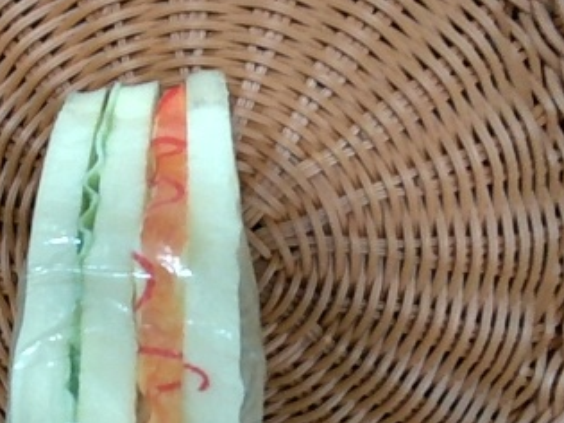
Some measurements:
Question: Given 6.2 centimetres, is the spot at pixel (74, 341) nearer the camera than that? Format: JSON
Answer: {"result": false}

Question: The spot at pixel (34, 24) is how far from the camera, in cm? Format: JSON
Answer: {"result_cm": 20.4}

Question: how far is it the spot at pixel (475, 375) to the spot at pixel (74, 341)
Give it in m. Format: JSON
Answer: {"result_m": 0.133}

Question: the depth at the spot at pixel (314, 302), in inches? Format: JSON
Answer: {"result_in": 8.7}

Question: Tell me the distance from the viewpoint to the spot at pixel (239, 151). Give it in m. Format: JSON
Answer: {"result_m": 0.212}

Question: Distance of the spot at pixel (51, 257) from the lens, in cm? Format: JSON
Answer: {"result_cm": 15.6}

